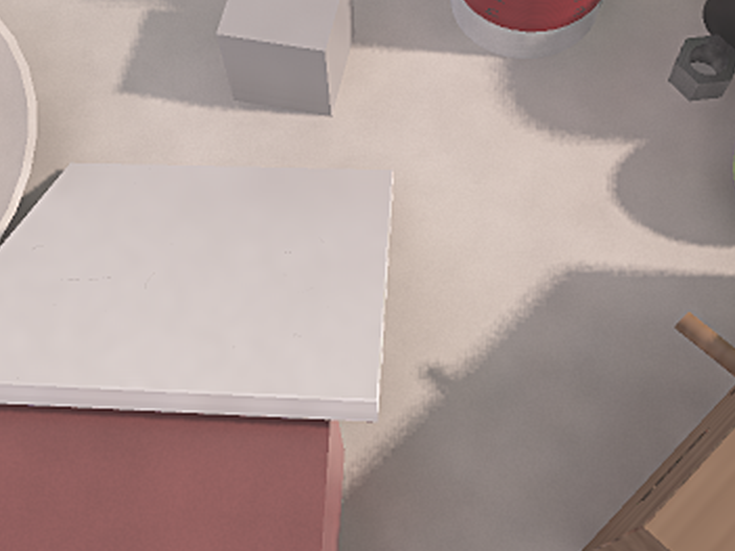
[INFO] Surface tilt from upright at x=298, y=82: 0°
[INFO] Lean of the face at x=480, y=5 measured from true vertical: 0°
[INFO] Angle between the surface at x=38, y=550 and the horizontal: 0°
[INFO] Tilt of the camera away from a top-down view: 24°
